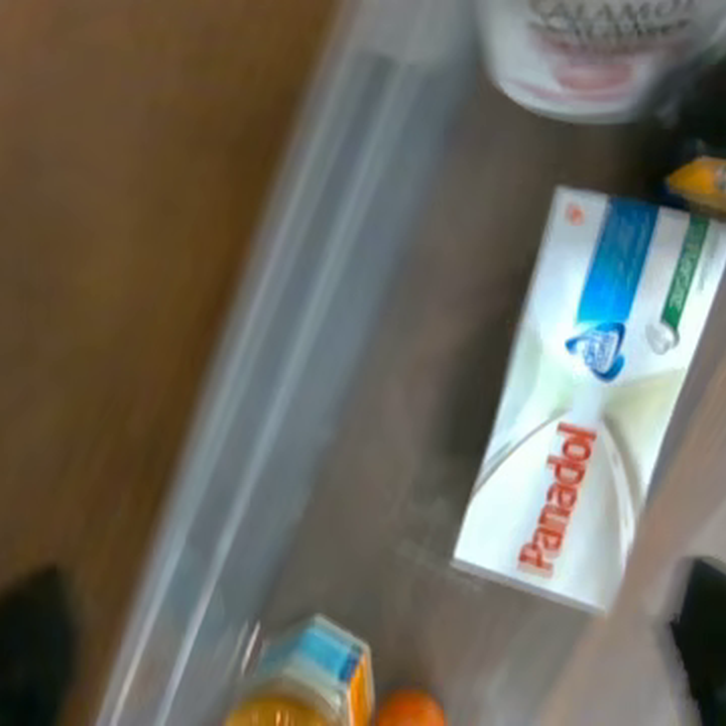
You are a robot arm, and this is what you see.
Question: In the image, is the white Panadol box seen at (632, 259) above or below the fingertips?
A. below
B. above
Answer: B

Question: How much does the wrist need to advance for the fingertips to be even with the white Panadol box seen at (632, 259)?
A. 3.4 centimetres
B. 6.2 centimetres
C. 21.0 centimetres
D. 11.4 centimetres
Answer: D

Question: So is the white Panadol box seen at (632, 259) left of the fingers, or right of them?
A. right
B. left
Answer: A

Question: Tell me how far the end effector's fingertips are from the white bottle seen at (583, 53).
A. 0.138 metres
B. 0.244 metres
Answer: A

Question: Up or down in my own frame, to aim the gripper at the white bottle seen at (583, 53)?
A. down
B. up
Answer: B

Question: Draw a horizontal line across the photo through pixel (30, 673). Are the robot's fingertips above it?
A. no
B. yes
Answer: B

